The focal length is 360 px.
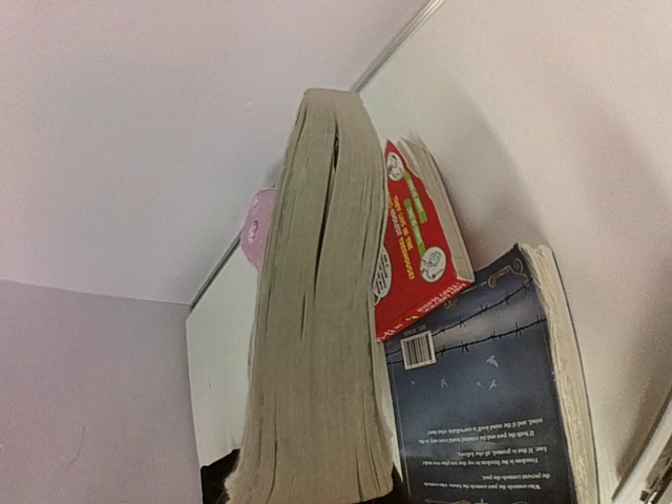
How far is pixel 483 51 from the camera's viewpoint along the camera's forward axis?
0.816 ft

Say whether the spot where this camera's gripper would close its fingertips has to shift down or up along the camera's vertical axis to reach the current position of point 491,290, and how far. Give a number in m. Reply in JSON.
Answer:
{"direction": "up", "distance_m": 0.029}

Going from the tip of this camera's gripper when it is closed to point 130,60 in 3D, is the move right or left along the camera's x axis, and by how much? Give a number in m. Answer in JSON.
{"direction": "left", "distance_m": 0.223}

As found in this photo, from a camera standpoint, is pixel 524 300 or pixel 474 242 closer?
pixel 524 300

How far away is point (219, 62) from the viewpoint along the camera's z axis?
14.16 inches

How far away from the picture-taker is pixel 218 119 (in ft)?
1.411

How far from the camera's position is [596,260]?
16.8 centimetres

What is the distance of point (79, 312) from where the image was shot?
2.349ft

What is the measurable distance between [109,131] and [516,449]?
0.531 m

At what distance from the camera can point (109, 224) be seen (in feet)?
1.815

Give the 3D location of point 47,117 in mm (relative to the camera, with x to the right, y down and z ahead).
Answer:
(-358, -173, 343)

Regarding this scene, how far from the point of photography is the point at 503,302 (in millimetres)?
192

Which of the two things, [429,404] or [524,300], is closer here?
[524,300]

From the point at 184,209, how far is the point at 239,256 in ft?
0.407

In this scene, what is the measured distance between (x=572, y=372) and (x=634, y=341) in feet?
0.130

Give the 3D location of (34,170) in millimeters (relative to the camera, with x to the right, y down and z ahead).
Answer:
(-437, -122, 405)

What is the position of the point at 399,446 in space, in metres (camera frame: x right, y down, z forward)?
(0.054, 0.148, 0.247)

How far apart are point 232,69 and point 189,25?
0.250 ft

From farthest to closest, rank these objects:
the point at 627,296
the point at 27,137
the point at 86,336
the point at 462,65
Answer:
1. the point at 86,336
2. the point at 27,137
3. the point at 462,65
4. the point at 627,296

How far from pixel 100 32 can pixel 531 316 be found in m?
0.455

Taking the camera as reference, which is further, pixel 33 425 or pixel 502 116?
pixel 33 425

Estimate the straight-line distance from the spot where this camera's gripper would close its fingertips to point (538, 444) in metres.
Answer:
0.139

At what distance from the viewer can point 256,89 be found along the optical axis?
403 millimetres

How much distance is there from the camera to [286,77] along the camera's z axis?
1.300ft

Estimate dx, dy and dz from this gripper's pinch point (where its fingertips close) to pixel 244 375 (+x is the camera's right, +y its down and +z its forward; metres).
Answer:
(-0.131, 0.137, 0.430)

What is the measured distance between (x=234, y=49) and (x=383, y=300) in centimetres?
31.0

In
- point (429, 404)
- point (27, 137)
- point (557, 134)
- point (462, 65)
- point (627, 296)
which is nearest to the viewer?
point (627, 296)
